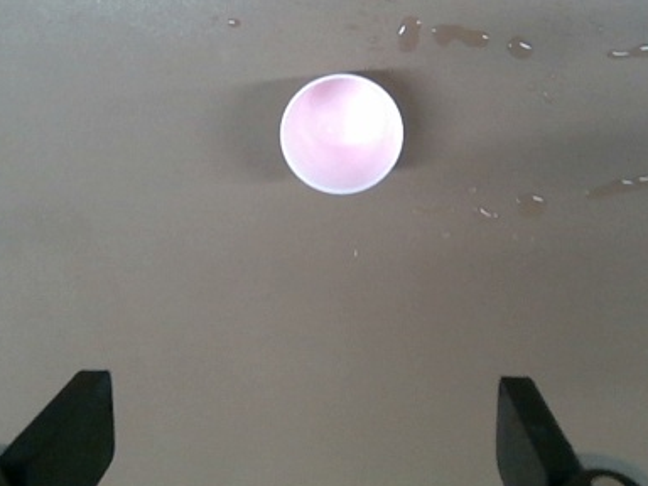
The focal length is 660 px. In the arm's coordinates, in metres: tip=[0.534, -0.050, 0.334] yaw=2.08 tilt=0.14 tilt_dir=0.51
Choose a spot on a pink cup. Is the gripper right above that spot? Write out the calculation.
Pink cup: pixel (340, 132)
Going straight down, the gripper lands at: (333, 148)
Gap right in the picture ≈ 0.006 m
Gap up in the picture ≈ 0.010 m
Picture right, in the arm's axes = (cos(yaw), sin(yaw)) = (cos(2.08), sin(2.08)) = (-0.487, 0.873)
Picture up, in the arm's axes = (-sin(yaw), cos(yaw)) = (-0.873, -0.487)
Move = gap right * picture right + gap up * picture up = 0.006 * (-0.487, 0.873) + 0.010 * (-0.873, -0.487) = (-0.012, 0.000) m
New position = tip + move = (0.534, -0.050) + (-0.012, 0.000) = (0.522, -0.050) m
Distance to move = sqrt((-0.012)^2 + 0.000^2) = 0.012 m
Lined up (within 0.02 m)? 0.012 < 0.02, so yes
